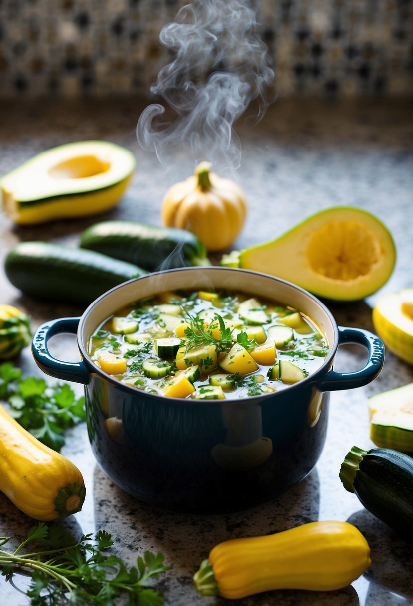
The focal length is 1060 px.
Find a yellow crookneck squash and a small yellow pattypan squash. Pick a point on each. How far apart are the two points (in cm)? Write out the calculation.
Yellow crookneck squash: pixel (286, 561), depth ≈ 81.8 cm
Small yellow pattypan squash: pixel (206, 208), depth ≈ 127.6 cm
Difference across the image ≈ 32.0 cm
Depth difference = 127.6 - 81.8 = 45.8 cm
Straight-line distance = √(difference across the image² + depth difference²) = √(32.0² + 45.8²) = 55.9 cm
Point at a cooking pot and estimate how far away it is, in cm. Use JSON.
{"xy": [206, 429], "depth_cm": 82.5}
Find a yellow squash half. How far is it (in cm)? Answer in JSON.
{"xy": [328, 254], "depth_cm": 120.1}
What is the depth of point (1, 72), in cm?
173.0
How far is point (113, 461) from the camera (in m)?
0.873
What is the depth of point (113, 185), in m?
1.361
